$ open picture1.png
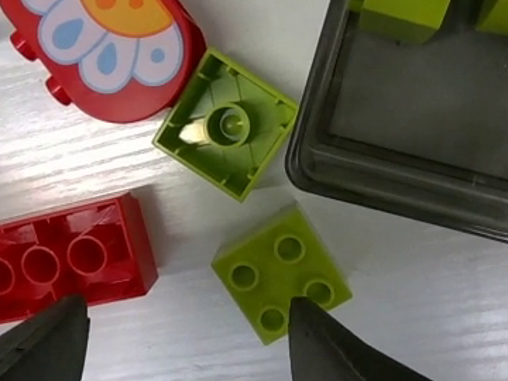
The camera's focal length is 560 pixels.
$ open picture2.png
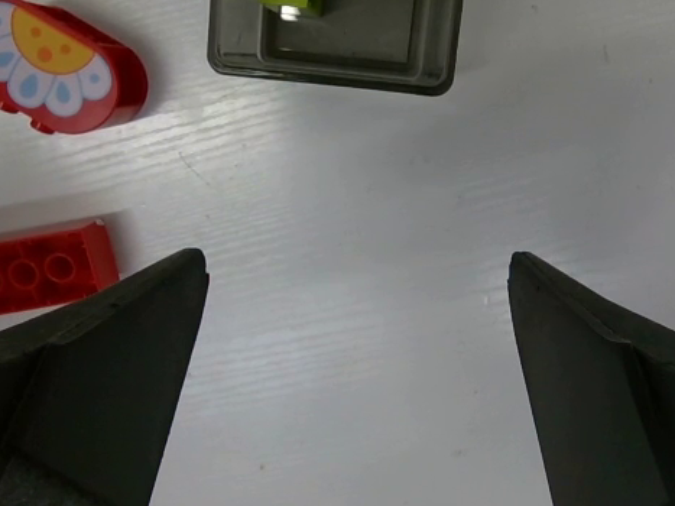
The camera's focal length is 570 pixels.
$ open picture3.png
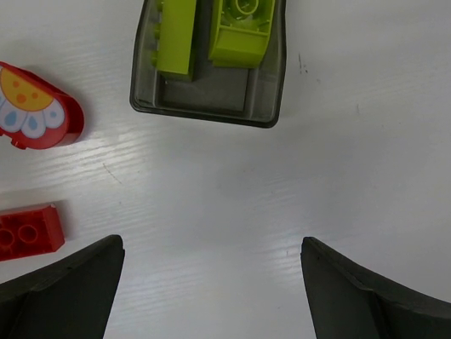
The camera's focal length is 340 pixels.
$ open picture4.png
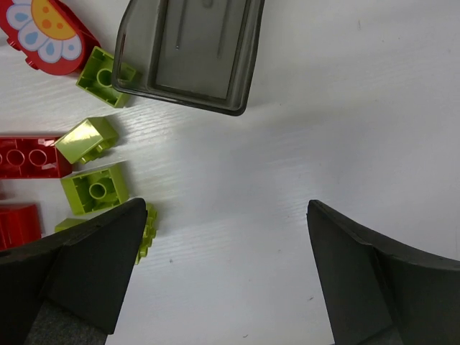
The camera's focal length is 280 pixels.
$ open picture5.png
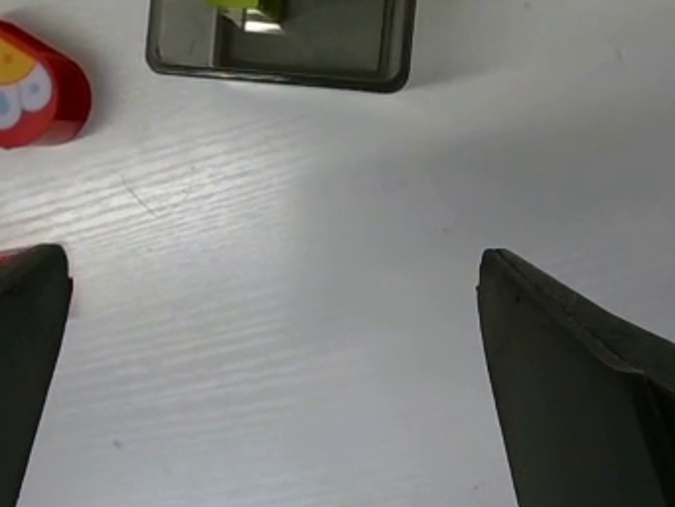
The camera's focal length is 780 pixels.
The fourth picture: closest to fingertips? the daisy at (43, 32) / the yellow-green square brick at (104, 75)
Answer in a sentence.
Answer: Comparing distances from the fingertips to the daisy at (43, 32) and to the yellow-green square brick at (104, 75), the shorter one belongs to the yellow-green square brick.
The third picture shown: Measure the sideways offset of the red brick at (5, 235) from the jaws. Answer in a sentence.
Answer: With respect to the gripper tips, the lateral displacement of the red brick at (5, 235) is 14.6 centimetres left.
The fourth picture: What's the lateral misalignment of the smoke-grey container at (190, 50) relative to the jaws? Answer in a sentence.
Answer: The arm's lateral step to align the jaws with the smoke-grey container at (190, 50) is 3.1 centimetres left.
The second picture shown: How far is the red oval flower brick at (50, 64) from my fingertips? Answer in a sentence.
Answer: The Euclidean distance from the gripper fingertips to the red oval flower brick at (50, 64) is 15.0 centimetres.
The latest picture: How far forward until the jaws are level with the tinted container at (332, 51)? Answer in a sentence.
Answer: The forward offset of the tinted container at (332, 51) from the gripper's fingertips along the gripper's axis is 14.1 centimetres.
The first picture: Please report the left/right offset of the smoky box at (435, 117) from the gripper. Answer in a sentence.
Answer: Measured left/right from the fingertips, the smoky box at (435, 117) sits 7.5 centimetres right.
